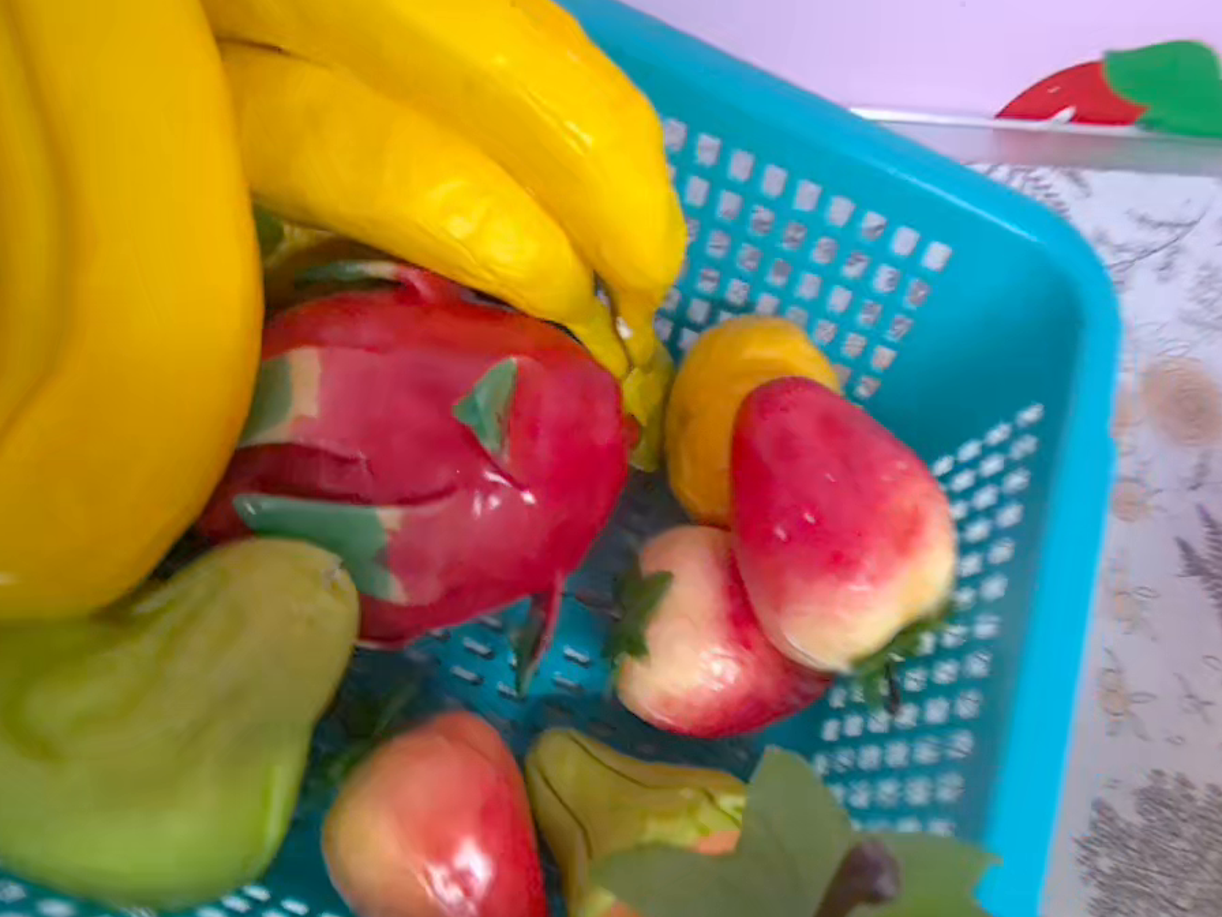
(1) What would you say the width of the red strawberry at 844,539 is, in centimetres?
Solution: 5.8
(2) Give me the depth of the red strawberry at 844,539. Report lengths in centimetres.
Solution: 23.3
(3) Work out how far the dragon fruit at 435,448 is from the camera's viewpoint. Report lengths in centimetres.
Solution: 21.6
